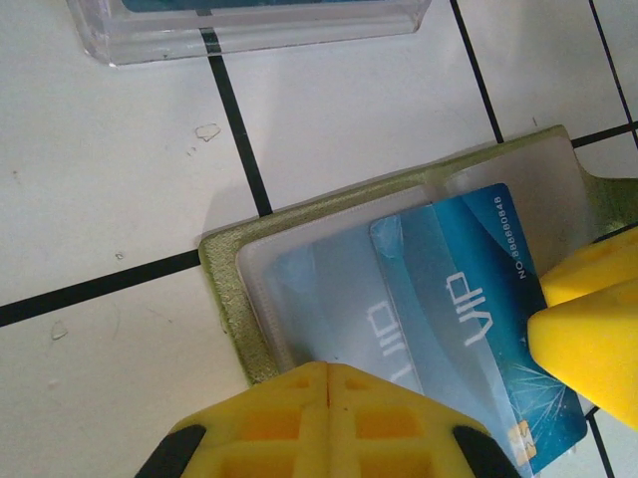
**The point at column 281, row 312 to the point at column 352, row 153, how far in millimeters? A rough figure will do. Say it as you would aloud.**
Fifty-three millimetres.

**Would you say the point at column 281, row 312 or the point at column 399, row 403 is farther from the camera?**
The point at column 281, row 312.

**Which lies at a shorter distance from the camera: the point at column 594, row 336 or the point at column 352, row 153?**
The point at column 594, row 336.

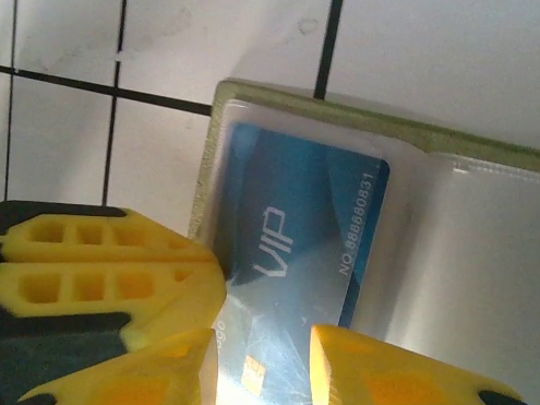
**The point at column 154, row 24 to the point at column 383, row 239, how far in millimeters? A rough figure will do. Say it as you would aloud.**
One hundred twenty-one millimetres.

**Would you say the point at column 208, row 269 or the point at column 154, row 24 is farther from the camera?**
The point at column 154, row 24.

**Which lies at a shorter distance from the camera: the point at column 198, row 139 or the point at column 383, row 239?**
The point at column 383, row 239.

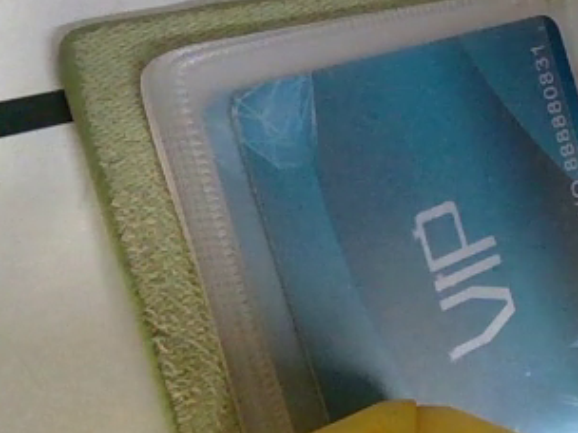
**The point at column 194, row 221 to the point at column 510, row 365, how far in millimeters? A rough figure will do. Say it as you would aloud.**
Forty-seven millimetres.

